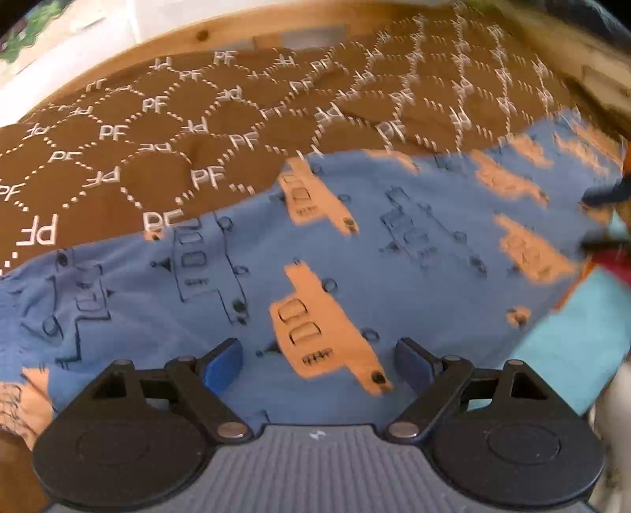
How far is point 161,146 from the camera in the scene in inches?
9.12

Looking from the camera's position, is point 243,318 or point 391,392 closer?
point 391,392

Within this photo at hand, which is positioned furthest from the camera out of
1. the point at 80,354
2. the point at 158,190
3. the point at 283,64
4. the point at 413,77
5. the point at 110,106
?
the point at 283,64

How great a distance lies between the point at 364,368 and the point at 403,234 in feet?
0.338

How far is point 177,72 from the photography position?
0.299 meters

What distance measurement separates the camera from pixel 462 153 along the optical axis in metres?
0.269

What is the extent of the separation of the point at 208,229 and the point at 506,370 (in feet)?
0.596

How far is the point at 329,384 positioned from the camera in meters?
0.131

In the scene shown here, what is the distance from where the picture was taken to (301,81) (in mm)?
341

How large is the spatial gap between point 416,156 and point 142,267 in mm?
250

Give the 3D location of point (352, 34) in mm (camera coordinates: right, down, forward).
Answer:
(64, -451, 415)

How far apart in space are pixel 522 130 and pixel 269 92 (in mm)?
341

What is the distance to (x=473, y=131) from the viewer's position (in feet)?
0.927

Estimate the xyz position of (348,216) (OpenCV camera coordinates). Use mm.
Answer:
(21, -42, 211)

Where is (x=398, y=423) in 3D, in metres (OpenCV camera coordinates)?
(0.018, 0.034, 0.058)

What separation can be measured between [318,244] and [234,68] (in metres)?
0.336

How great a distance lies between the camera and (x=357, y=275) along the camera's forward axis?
17.9 cm

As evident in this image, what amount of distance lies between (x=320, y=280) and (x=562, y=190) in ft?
0.881

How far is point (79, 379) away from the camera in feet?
0.301

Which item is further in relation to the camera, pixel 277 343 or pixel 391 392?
pixel 277 343

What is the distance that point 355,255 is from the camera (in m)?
0.189

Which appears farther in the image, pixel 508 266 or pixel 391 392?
pixel 508 266

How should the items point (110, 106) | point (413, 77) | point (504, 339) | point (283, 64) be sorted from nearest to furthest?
point (504, 339)
point (110, 106)
point (413, 77)
point (283, 64)
